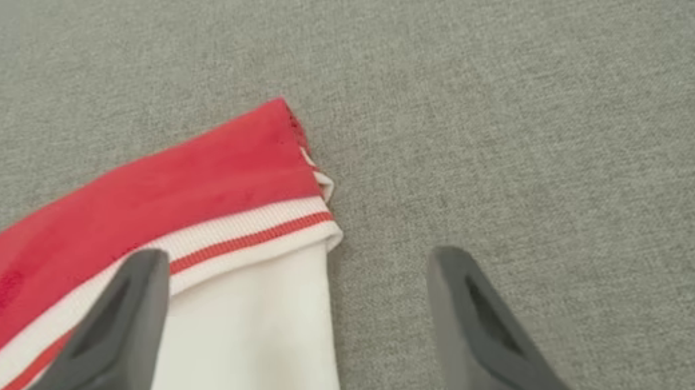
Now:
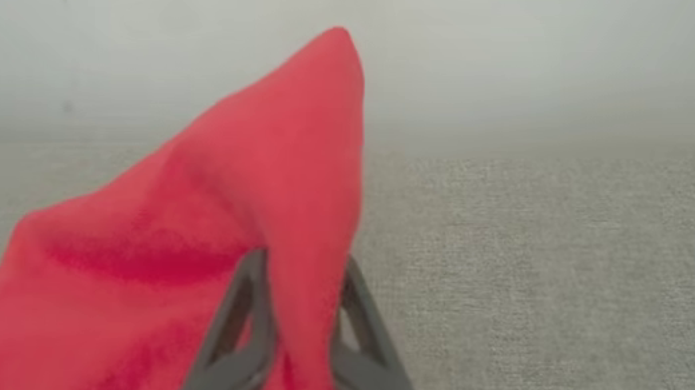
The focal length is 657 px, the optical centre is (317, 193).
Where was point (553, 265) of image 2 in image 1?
out of view
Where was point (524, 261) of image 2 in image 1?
out of view
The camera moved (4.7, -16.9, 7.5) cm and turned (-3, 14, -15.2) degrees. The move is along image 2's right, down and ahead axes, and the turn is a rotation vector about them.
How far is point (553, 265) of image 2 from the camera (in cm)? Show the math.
In image 1: out of view, so can't triangulate
Estimated depth: about 22.8 cm
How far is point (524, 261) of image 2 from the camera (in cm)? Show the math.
In image 1: out of view, so can't triangulate
Estimated depth: about 22.8 cm
